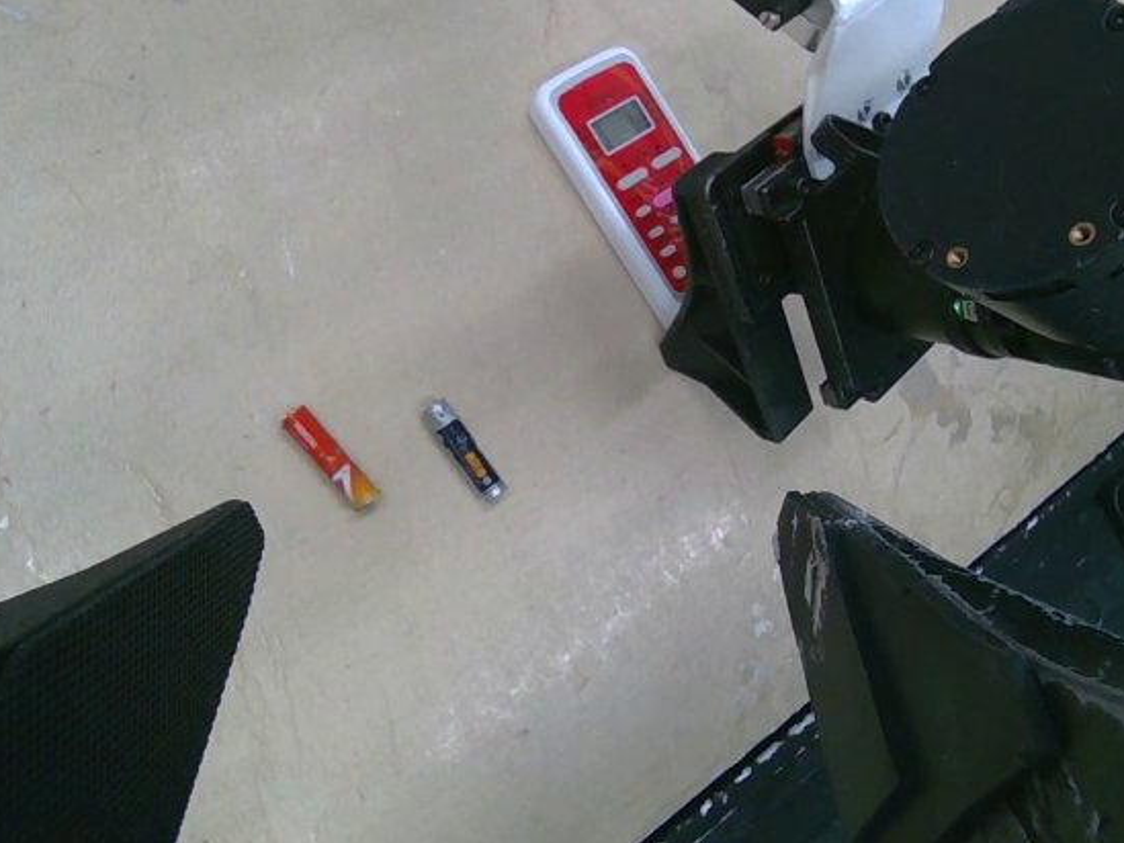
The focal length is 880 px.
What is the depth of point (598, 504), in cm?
35.3
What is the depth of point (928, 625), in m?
0.10
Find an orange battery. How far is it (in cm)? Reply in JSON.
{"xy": [330, 459], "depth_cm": 30.8}
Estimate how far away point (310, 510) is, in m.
0.31
